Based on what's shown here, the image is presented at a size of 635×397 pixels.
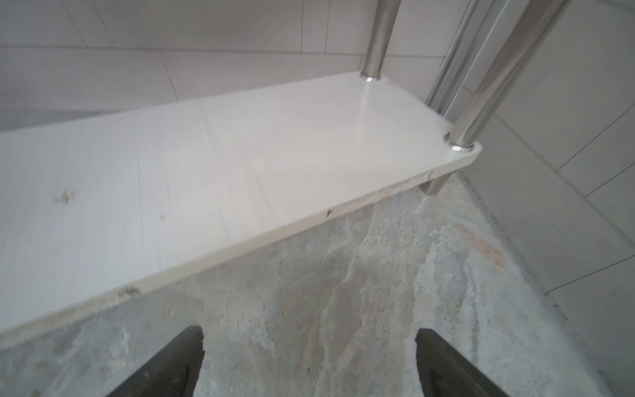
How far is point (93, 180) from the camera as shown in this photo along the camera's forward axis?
0.596ft

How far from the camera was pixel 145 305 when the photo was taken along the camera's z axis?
19.0 centimetres

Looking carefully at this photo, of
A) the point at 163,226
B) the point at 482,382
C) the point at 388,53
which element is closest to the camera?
the point at 482,382

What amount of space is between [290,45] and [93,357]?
413mm

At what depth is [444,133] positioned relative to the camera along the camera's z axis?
9.79 inches

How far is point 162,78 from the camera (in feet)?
1.200

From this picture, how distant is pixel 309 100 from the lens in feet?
0.891

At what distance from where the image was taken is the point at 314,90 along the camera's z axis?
0.943 feet

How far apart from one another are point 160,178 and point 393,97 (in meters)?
0.279

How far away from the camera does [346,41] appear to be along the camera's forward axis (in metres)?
0.353

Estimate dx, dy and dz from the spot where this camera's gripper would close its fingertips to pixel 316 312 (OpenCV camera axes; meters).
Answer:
(0.006, 0.033, 0.098)

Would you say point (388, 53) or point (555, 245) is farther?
point (388, 53)

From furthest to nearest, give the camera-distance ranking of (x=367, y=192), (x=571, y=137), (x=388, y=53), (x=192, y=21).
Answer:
(x=388, y=53), (x=192, y=21), (x=571, y=137), (x=367, y=192)

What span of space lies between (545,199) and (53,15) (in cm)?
66.5

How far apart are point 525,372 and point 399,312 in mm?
99

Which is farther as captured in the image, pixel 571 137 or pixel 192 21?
pixel 192 21

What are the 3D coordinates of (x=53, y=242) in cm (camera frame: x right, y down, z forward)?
(-17.0, 2.1, 14.8)

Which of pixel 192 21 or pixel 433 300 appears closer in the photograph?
pixel 433 300

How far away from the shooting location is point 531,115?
0.282 m

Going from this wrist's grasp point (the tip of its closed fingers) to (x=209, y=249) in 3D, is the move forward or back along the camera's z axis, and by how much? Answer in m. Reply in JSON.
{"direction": "forward", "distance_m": 0.055}

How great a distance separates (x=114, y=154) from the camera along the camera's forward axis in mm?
201

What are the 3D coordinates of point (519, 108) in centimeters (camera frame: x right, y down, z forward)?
(28.0, -12.5, 29.5)

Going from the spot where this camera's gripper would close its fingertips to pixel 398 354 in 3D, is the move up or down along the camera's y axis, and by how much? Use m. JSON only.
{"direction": "down", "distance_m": 0.057}

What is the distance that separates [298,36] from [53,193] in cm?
34.5

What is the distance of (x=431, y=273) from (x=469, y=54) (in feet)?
1.103

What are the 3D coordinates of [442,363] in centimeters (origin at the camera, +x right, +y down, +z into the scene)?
(4.6, 4.9, 7.5)

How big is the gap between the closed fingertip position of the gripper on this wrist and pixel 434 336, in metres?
0.049
